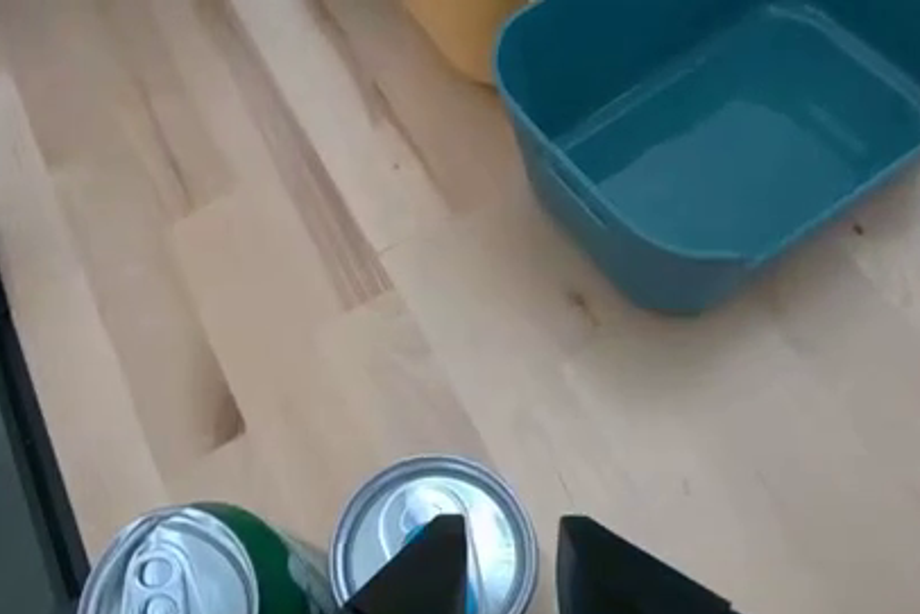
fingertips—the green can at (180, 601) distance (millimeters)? 123 mm
